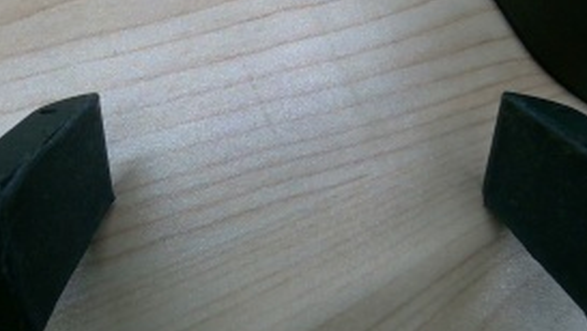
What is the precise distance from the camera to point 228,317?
0.294 feet

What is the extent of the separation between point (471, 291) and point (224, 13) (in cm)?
8.4

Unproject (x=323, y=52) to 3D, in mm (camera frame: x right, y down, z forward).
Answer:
(7, -27, 112)

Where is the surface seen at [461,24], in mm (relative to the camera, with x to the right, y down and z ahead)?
(42, -35, 117)

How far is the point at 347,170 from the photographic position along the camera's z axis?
4.00 inches

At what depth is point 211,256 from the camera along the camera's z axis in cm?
9.3

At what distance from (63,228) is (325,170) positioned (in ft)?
0.172

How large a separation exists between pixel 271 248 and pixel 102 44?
64 millimetres

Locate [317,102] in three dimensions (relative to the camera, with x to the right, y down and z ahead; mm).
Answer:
(5, -15, 107)

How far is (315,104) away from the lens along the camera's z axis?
0.107 m

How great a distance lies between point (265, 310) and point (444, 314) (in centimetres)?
3.4

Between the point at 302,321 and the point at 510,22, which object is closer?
the point at 302,321

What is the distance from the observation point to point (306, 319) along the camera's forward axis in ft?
0.297

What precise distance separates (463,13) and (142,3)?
8.1cm

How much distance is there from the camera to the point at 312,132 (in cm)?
10.4

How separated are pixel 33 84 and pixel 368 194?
80 millimetres

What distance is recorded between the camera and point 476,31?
116 millimetres

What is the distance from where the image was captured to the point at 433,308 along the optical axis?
3.65 inches

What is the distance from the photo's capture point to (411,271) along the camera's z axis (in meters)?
0.095

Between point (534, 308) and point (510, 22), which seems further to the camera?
point (510, 22)
